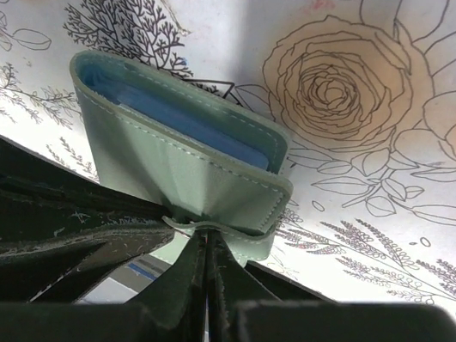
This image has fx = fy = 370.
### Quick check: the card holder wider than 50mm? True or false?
True.

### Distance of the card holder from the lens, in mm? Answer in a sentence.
Looking through the camera, the card holder is about 115mm away.

